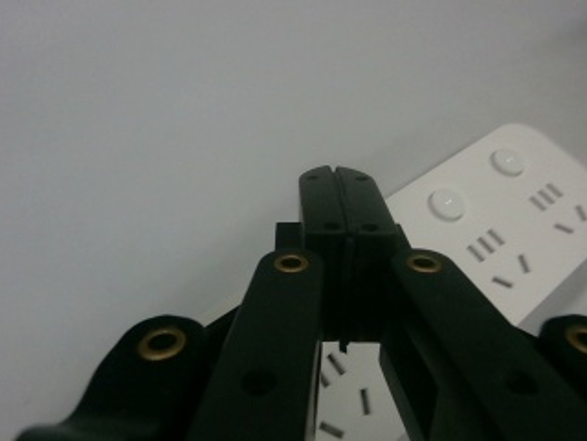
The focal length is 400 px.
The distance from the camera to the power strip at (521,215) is 16.6 cm.
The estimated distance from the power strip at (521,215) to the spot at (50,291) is 20.0 cm.
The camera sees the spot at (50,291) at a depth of 16.7 cm.
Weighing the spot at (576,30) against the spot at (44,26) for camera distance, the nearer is the spot at (44,26).
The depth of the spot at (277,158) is 21.1 cm.
